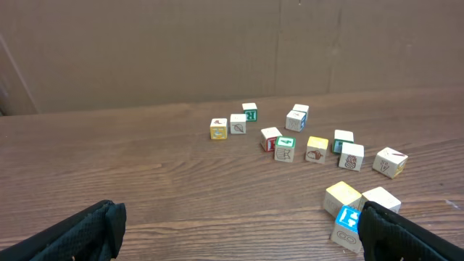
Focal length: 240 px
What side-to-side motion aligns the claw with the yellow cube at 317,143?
135 mm right
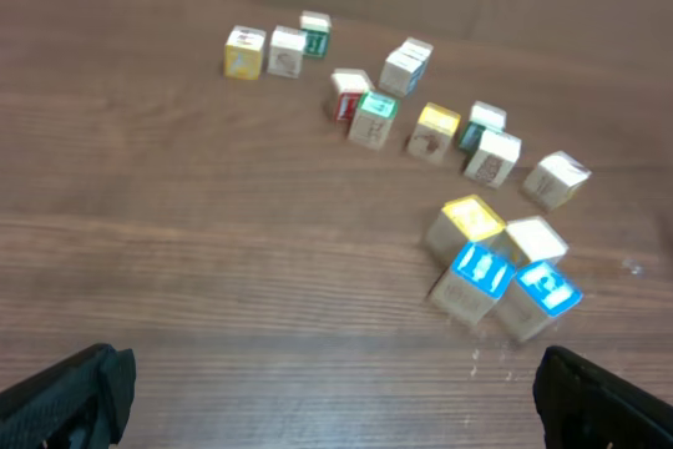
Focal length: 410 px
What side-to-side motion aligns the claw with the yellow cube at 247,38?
65 mm left
